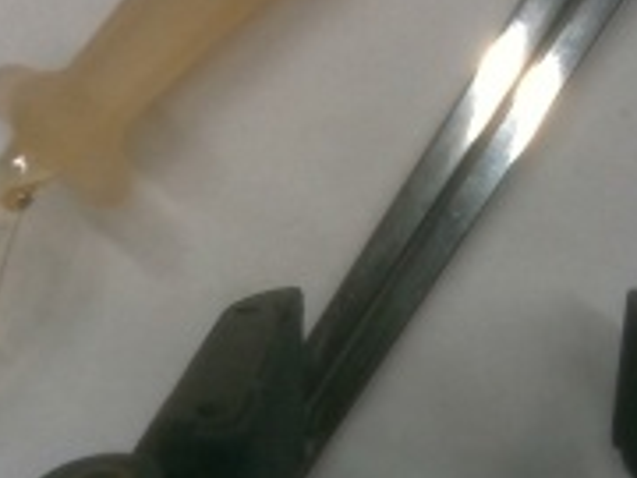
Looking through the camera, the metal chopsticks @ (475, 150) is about 11.7 cm away.
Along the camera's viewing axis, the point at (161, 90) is 12.4 cm out.
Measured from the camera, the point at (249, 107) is 12.3 cm away.
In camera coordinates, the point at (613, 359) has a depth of 11.0 cm.
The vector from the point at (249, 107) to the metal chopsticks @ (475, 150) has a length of 3.6 cm.
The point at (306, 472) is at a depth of 11.5 cm.
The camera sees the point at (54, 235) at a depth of 12.6 cm.
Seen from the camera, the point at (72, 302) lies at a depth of 12.4 cm.
